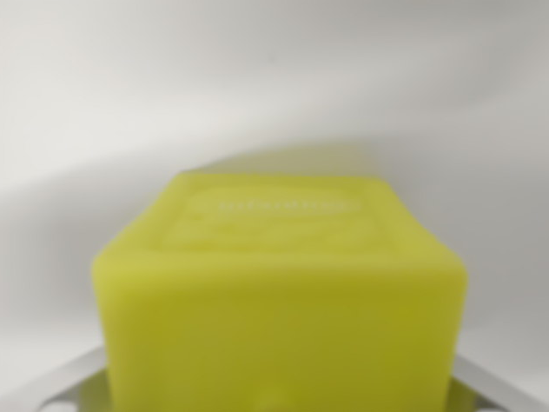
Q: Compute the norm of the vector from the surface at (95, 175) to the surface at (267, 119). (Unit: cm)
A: 4.6
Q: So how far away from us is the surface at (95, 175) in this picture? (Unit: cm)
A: 11.3
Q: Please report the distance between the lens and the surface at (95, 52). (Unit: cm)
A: 10.5
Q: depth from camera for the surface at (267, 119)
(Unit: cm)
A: 10.9
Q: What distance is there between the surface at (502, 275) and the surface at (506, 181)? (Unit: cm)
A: 2.6
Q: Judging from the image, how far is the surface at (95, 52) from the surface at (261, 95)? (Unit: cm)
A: 4.0
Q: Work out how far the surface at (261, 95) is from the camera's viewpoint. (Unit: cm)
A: 10.7
